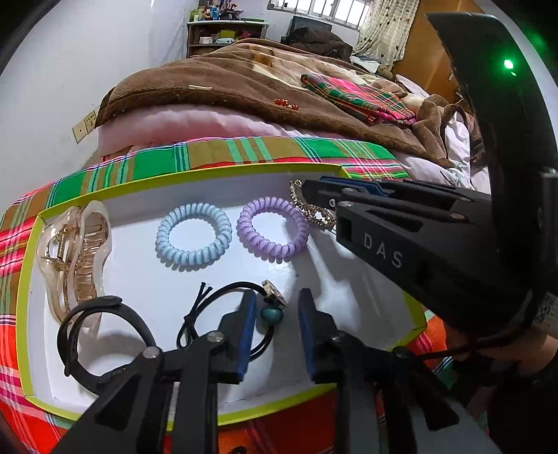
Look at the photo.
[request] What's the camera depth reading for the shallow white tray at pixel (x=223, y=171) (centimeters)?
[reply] approx. 14.9 centimetres
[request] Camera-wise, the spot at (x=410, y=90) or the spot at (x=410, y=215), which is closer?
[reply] the spot at (x=410, y=215)
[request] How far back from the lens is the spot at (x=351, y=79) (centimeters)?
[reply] approx. 72.1 centimetres
